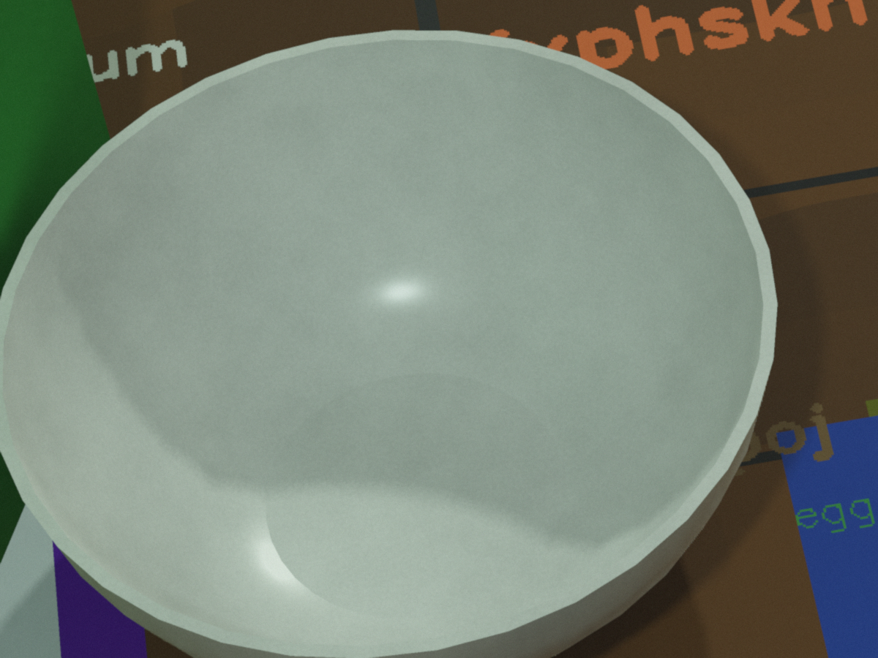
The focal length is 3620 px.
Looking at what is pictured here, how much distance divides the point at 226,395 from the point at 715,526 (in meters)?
0.12

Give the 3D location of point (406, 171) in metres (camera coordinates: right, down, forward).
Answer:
(-0.008, -0.037, 0.857)

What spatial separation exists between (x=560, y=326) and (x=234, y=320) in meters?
0.08

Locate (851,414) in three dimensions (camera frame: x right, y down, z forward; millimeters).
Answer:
(96, 20, 841)

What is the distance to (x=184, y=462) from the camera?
83.9cm

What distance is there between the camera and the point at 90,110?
854 mm

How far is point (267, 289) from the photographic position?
0.86 m

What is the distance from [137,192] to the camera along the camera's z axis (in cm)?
83.6

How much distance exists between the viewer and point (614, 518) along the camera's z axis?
82.0 cm

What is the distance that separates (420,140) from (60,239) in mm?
91

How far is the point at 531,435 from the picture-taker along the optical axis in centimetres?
84.3

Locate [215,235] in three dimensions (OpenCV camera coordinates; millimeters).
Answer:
(-53, -22, 852)

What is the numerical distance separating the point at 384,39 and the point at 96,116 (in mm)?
74

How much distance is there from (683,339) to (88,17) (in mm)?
210

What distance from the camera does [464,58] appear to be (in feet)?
2.75

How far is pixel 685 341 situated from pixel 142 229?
0.422 ft

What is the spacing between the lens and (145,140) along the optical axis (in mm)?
831

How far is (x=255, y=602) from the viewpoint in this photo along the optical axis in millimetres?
819
